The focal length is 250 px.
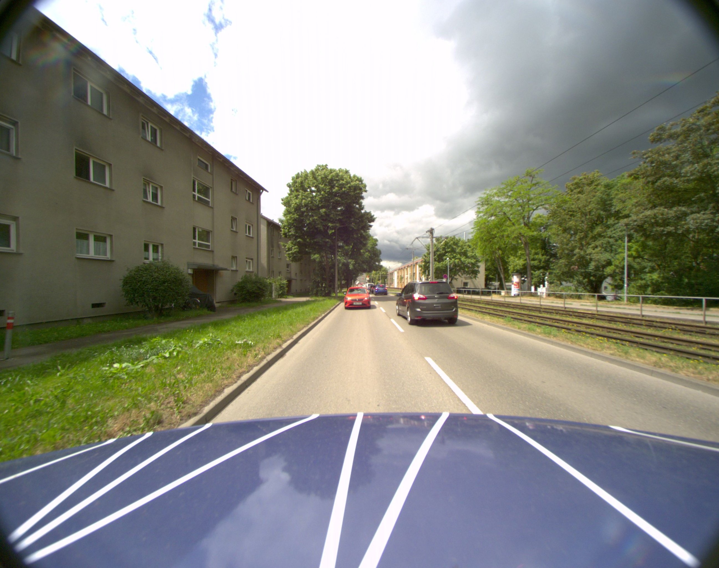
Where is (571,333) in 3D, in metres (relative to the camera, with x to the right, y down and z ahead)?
(6.80, 1.50, 8.16)

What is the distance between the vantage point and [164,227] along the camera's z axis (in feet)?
40.0

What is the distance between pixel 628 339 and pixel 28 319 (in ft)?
59.2

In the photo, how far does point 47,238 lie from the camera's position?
797 cm

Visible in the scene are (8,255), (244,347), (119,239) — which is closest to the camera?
(244,347)

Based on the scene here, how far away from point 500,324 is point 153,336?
1168 cm

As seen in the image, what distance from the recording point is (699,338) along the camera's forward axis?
7.67m

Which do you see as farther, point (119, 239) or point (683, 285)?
point (683, 285)

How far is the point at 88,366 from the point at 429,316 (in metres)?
7.92

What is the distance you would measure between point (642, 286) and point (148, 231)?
113 feet

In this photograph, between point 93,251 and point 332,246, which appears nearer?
point 93,251

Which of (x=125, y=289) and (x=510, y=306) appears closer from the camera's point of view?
(x=125, y=289)

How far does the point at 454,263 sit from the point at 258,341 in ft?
159

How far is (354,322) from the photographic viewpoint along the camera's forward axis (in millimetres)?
11281

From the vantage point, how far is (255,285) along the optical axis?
1691 cm

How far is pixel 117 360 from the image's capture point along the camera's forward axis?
4.69m

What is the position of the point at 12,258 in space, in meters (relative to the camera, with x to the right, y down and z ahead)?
(-9.97, -0.81, 7.22)

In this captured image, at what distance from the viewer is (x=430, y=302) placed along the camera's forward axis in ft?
27.8

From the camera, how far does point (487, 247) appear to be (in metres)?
33.0

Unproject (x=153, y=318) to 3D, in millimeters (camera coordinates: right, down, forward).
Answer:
(-8275, 1252, 10090)

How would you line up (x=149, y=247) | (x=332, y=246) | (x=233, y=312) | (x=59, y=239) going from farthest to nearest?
(x=332, y=246) → (x=233, y=312) → (x=149, y=247) → (x=59, y=239)

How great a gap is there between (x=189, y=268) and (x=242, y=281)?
3535 millimetres

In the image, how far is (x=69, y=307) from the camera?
854cm
